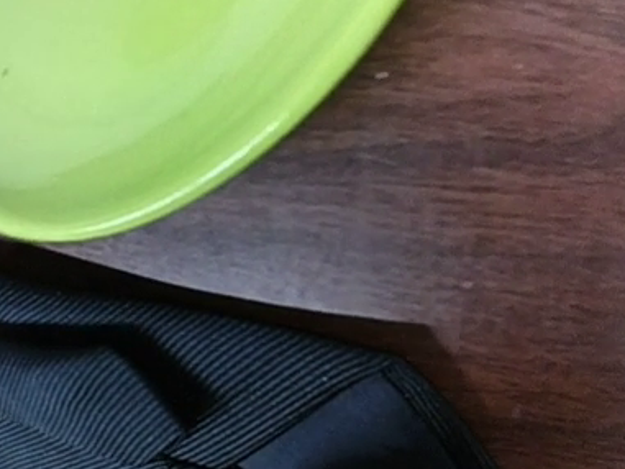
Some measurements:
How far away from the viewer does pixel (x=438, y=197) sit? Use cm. 8.2 centimeters
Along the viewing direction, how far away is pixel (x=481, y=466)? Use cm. 8.3 centimeters
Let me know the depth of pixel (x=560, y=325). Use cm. 7.8 centimeters
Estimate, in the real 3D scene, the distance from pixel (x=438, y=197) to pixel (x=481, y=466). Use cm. 4.4 centimeters
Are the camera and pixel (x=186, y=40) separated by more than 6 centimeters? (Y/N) Y
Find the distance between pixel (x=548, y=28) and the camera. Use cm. 7.3 centimeters
